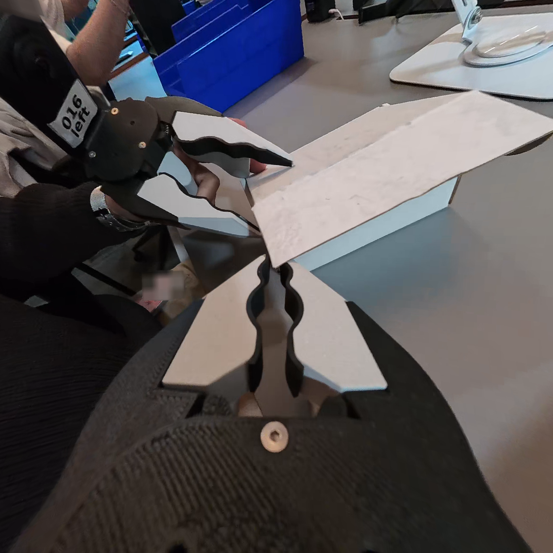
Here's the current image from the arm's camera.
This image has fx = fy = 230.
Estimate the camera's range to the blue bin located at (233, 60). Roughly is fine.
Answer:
It's 0.44 m away.
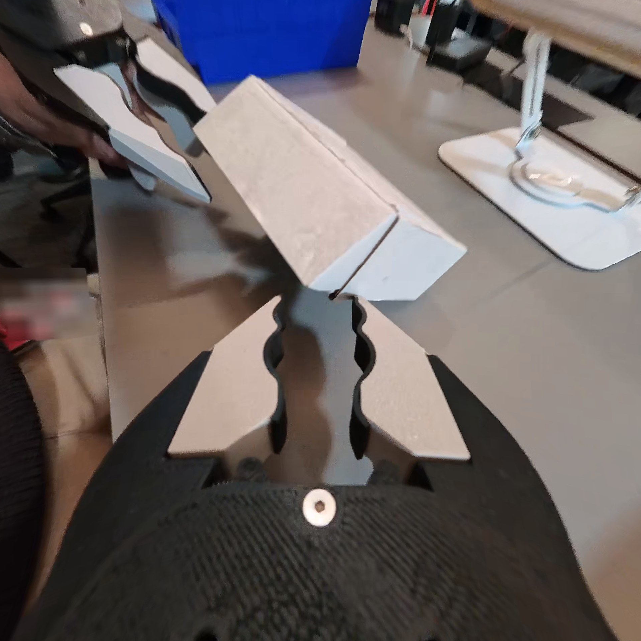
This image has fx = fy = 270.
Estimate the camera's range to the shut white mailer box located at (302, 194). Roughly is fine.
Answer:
It's 0.14 m away.
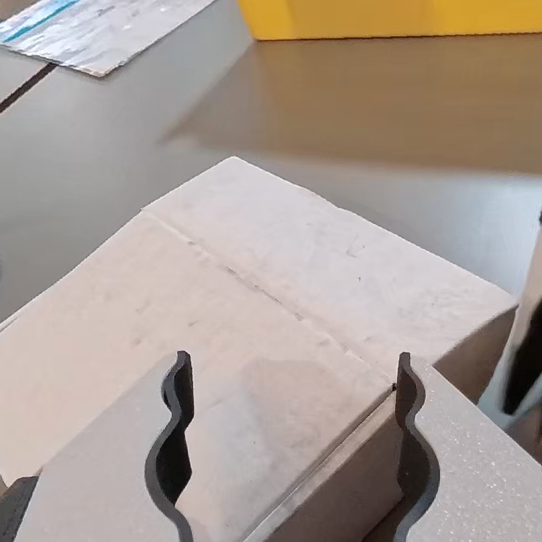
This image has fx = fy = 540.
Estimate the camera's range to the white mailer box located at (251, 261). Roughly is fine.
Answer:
It's 0.20 m away.
